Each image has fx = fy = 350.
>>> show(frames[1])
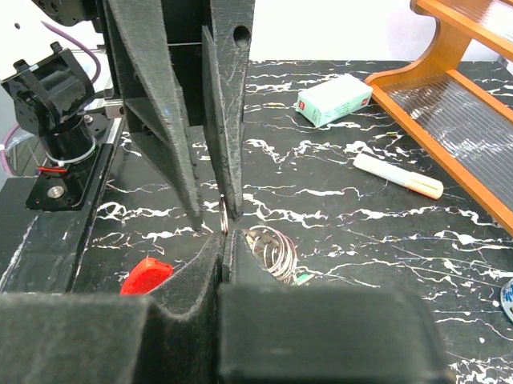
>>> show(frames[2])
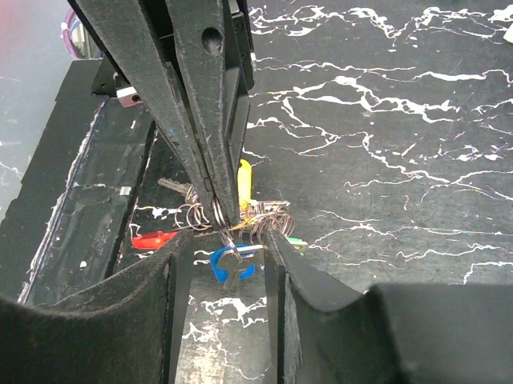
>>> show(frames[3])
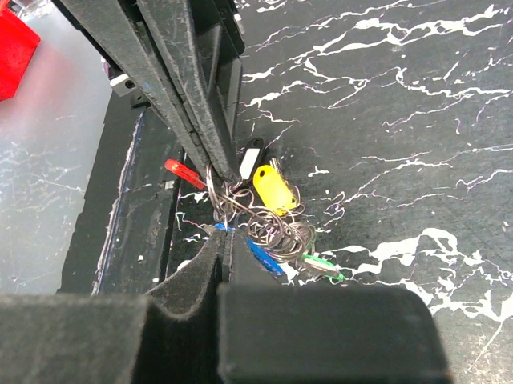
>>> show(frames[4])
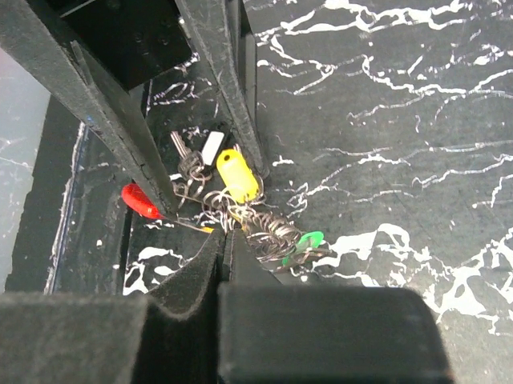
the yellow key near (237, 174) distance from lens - 0.275 m.
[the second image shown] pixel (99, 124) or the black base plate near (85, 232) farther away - Pixel (99, 124).
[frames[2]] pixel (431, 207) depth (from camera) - 0.282 m.
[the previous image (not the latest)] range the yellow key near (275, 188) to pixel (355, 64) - 0.138 m.
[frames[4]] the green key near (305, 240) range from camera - 0.247 m.
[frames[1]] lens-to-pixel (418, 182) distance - 0.457 m.
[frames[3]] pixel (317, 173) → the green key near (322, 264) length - 0.073 m.
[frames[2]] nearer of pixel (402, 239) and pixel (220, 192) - Pixel (220, 192).
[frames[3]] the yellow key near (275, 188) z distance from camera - 0.271 m.
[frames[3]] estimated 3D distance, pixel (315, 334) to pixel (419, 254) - 0.214 m.
